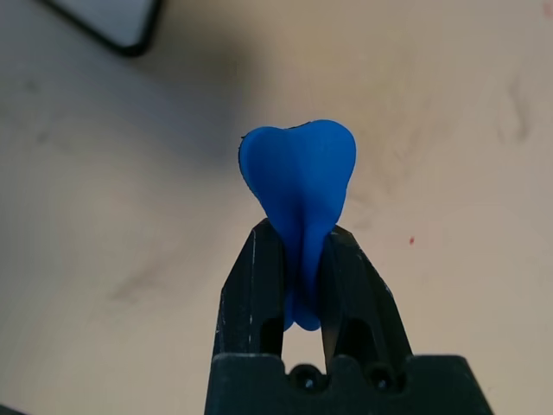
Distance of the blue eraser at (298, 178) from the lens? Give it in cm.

9.8

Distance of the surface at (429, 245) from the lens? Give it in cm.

19.7

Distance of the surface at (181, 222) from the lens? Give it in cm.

16.9

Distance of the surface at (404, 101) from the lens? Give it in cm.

17.2

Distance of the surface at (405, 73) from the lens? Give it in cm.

16.8

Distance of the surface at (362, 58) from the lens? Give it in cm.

16.2

